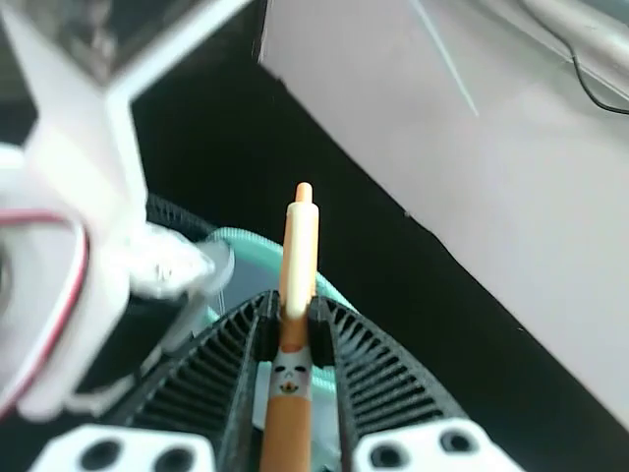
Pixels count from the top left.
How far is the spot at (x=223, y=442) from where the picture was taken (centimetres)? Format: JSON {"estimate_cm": 7.9}
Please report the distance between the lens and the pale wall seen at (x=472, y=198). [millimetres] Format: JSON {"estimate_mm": 455}
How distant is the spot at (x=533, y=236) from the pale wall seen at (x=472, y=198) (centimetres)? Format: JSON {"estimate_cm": 7.0}
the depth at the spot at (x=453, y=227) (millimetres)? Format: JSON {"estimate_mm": 487}
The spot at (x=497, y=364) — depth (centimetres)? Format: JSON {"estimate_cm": 43.9}
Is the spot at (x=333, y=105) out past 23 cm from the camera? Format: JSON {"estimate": true}
